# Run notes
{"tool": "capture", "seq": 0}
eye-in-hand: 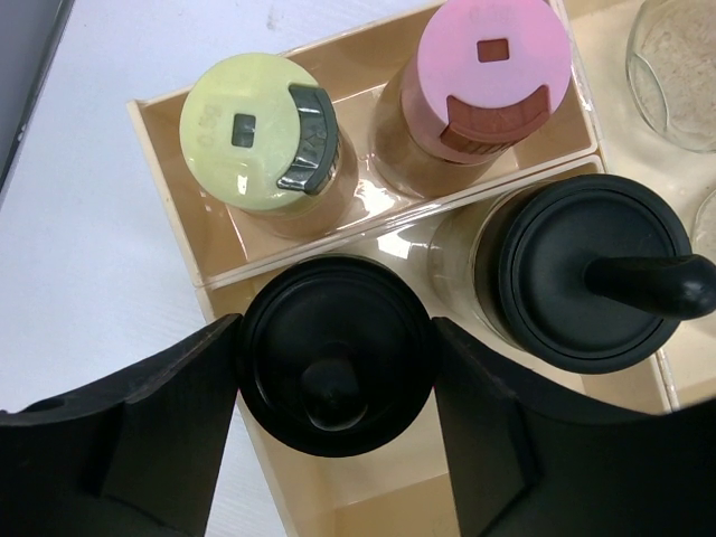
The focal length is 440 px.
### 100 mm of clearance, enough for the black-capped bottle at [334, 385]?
yes

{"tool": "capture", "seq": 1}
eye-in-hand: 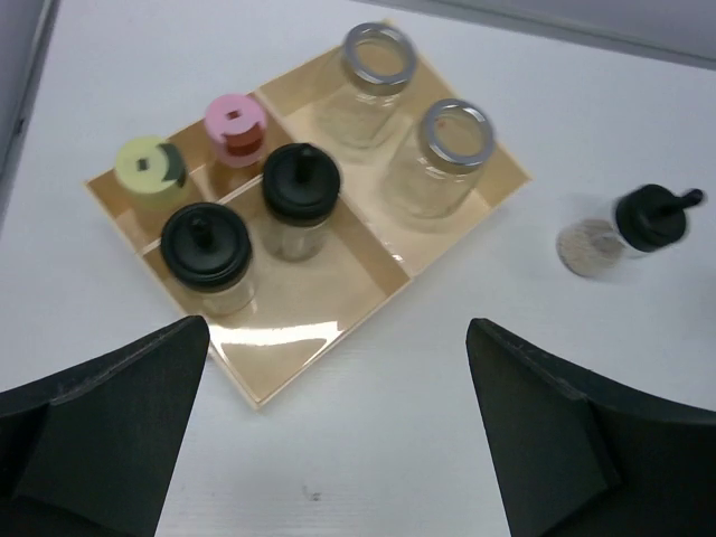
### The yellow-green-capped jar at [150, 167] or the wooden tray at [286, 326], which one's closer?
the yellow-green-capped jar

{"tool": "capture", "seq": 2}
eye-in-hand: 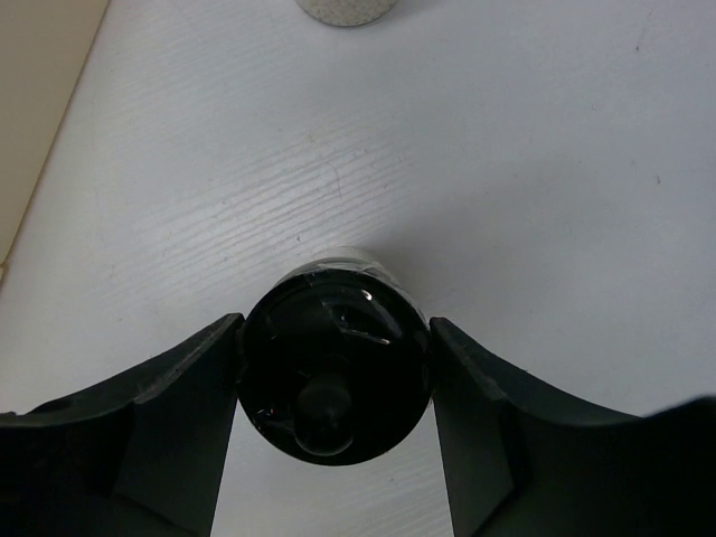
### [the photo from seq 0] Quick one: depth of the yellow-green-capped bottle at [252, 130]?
about 126 mm

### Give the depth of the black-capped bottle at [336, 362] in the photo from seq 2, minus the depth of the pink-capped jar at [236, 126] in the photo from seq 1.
-214 mm

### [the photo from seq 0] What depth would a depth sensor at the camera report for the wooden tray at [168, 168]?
about 167 mm

